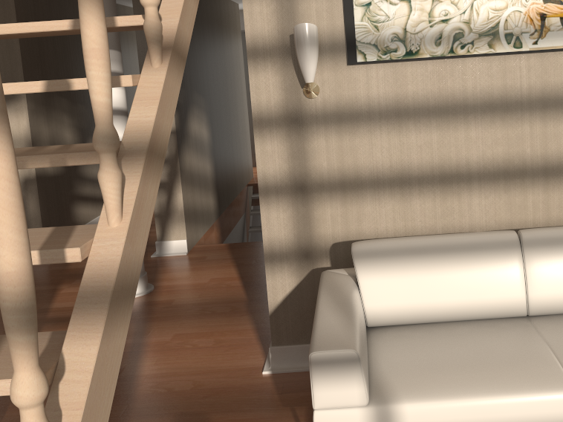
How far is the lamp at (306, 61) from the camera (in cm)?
309.3
